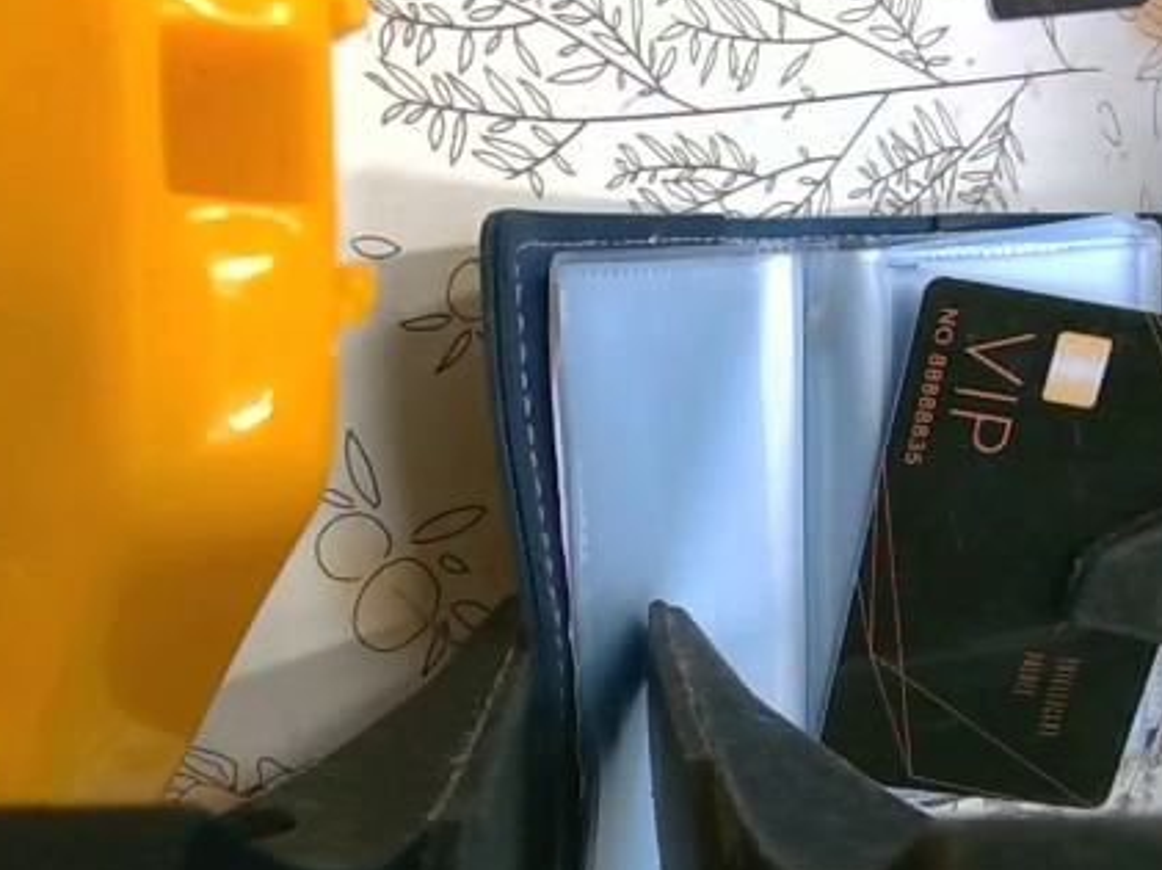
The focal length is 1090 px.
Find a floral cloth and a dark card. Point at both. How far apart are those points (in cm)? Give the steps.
Floral cloth: at (647, 17), depth: about 15.0 cm
Dark card: at (1052, 418), depth: about 16.7 cm
Gap in the image plane: about 8.4 cm
Depth gap = 16.7 - 15.0 = 1.7 cm
Total distance = sqrt(gap in the image plane^2 + depth gap^2) = sqrt(8.4^2 + 1.7^2) = 8.6 cm
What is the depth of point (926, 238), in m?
0.17
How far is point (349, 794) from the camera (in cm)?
8.1
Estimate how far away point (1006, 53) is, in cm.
19.6
